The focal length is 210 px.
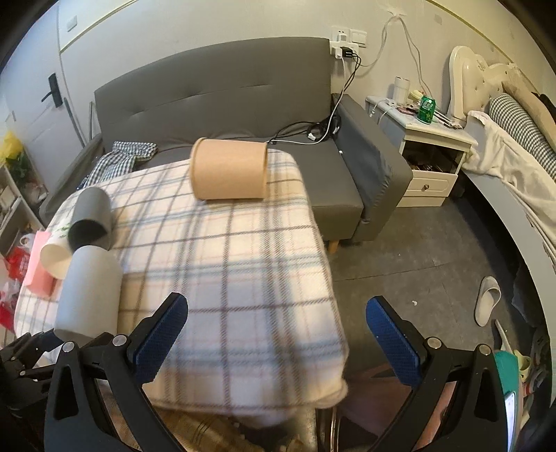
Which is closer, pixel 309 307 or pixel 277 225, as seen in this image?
pixel 309 307

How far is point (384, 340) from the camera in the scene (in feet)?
0.265

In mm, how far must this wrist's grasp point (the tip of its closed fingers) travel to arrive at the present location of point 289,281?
77

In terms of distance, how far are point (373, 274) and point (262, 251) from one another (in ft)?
2.146

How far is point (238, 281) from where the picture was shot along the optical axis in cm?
20.7

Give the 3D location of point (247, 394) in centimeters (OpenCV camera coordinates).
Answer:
(-2.5, 12.9, 13.6)

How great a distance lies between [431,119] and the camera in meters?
0.599

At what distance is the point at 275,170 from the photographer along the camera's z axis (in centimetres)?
32.8

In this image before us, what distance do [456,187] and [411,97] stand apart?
622mm

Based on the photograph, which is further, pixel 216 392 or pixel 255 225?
pixel 255 225

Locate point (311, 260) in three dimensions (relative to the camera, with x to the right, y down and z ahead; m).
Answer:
(0.035, 0.028, 0.219)

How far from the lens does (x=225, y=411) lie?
0.410ft

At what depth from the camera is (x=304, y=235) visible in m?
0.242

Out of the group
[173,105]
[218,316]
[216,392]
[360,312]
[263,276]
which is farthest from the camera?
[173,105]

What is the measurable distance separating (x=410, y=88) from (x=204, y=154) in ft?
3.862

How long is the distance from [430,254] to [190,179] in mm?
977

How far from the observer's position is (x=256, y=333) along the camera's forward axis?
172 mm

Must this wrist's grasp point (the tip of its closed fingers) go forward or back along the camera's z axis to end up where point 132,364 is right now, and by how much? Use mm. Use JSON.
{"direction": "back", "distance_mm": 77}

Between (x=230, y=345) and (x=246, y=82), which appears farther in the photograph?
(x=246, y=82)

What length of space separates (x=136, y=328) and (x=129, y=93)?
110.4 centimetres

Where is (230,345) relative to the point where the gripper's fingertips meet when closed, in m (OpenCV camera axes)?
(-0.042, 0.060, 0.035)

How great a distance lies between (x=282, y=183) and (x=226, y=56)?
0.735m

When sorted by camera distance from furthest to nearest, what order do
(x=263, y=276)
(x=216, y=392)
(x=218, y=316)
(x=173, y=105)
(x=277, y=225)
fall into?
(x=173, y=105) > (x=277, y=225) > (x=263, y=276) > (x=218, y=316) > (x=216, y=392)

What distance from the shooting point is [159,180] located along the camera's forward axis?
336 mm

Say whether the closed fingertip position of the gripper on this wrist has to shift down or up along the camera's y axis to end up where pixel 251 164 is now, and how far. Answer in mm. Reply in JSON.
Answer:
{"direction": "up", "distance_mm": 115}

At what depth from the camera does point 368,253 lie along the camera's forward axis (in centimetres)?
80.5

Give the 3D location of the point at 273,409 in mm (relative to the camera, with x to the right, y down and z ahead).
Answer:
(-4, 138, 128)
